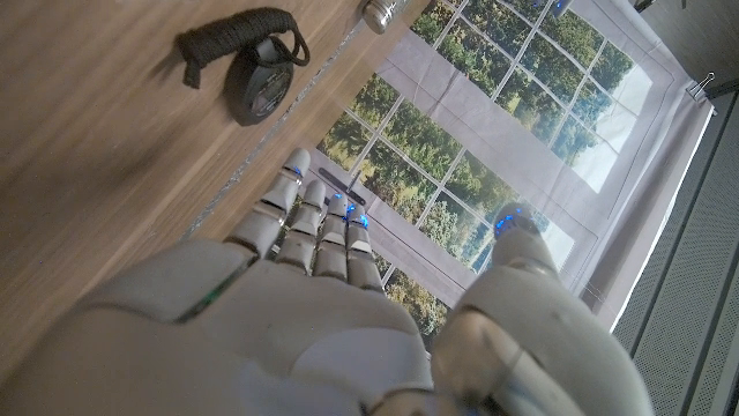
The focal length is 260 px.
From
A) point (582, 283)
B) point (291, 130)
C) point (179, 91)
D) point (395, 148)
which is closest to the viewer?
point (179, 91)

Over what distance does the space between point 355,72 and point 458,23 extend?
0.412 meters

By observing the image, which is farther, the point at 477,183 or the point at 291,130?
the point at 477,183

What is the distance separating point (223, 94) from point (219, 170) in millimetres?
92

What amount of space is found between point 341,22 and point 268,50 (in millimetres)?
150

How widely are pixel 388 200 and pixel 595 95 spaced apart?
68.4 centimetres

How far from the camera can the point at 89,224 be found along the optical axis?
0.163 meters

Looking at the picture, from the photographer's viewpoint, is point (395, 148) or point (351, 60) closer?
point (351, 60)

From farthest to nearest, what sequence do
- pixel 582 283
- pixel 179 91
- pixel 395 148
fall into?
pixel 582 283 > pixel 395 148 > pixel 179 91

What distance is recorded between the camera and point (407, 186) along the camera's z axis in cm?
63.4

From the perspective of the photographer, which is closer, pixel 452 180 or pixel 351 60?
pixel 351 60

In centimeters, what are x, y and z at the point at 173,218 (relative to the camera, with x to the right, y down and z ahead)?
(-19.1, 0.2, 24.6)

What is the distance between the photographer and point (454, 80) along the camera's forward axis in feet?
2.218

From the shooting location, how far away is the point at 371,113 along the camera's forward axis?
2.059ft

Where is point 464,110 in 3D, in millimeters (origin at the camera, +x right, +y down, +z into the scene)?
(237, -258, 675)

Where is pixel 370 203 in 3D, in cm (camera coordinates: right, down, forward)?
(-0.9, -2.9, 61.2)

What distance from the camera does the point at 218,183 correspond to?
0.280 m

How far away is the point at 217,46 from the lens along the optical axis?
0.475 ft

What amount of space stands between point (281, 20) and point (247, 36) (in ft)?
0.114

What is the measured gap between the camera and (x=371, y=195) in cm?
61.4

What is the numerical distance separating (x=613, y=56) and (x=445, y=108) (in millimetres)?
568

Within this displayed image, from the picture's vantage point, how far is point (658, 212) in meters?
0.732

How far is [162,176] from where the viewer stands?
19.3 cm
